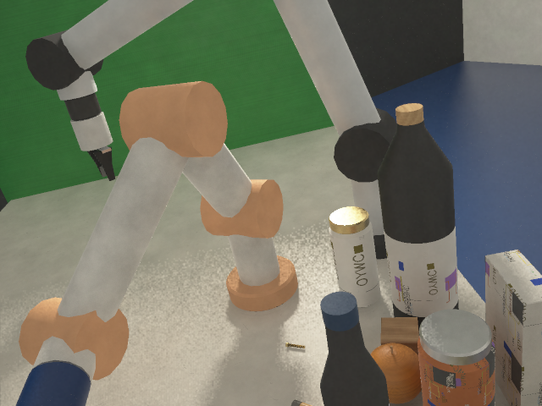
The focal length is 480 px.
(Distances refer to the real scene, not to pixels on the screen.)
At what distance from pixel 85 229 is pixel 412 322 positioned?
0.868 meters

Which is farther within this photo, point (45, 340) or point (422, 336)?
point (45, 340)

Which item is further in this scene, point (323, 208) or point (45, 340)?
point (323, 208)

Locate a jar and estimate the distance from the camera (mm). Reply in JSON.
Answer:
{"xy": [456, 359], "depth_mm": 460}

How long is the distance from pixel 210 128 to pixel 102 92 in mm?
939

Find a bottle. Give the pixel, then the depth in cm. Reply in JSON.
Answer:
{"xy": [418, 219], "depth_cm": 56.8}

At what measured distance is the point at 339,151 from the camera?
76.9 centimetres

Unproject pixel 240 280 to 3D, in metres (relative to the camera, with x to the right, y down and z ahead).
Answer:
(-0.050, 0.128, 0.801)

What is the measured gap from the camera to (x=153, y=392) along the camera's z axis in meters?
0.668

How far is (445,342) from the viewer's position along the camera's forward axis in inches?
18.65

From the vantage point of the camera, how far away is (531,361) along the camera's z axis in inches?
18.90

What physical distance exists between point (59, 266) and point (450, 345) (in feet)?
2.823

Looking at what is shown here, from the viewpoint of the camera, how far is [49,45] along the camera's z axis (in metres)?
0.848

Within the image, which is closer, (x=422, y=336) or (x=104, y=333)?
(x=422, y=336)

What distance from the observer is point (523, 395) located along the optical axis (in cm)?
50.1

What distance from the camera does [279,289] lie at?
76.5 cm

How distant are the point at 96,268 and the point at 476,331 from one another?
429 mm

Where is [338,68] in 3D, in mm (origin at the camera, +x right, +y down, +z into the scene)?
(101, -202, 726)

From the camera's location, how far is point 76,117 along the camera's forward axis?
0.930m
